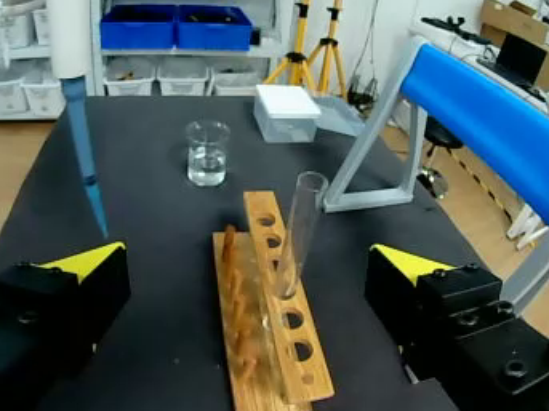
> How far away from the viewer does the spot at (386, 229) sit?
49.6 cm
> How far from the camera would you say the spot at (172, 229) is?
44.0 cm
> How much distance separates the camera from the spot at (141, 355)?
30.4 cm
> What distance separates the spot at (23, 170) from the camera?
147.6 cm
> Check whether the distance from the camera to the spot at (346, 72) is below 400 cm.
Yes
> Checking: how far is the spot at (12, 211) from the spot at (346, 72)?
266.1 cm
